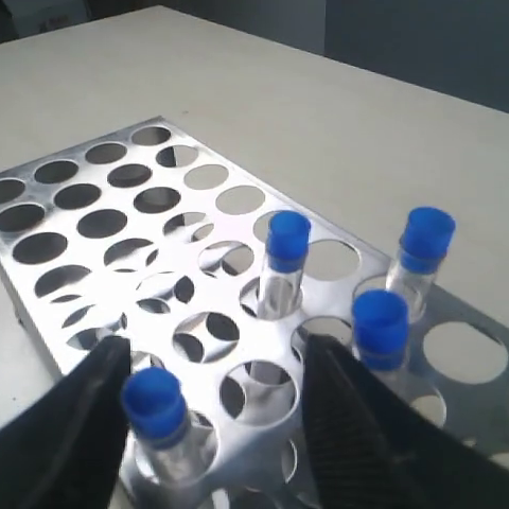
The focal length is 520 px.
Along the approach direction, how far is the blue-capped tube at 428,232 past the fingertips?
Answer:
Along where the gripper points, the separation between its tips and the blue-capped tube at 428,232 is 26 millimetres.
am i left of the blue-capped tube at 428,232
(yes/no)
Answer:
Yes
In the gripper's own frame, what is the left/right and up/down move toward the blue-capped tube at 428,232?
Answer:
To center the blue-capped tube at 428,232 on the tool axis, the gripper moves 55 millimetres right and 24 millimetres up.
